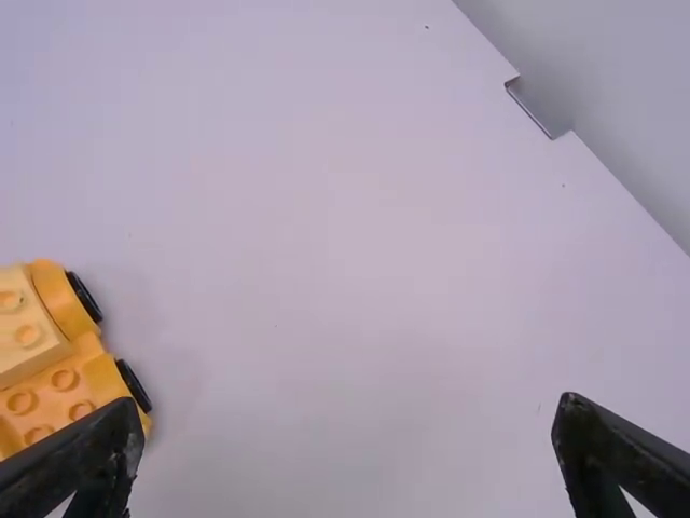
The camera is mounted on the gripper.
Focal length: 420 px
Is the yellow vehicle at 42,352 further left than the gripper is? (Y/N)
Y.

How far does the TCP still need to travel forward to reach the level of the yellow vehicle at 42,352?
Around 2.3 in.

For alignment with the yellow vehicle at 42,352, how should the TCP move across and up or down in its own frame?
4.6 in left; 1.1 in down.

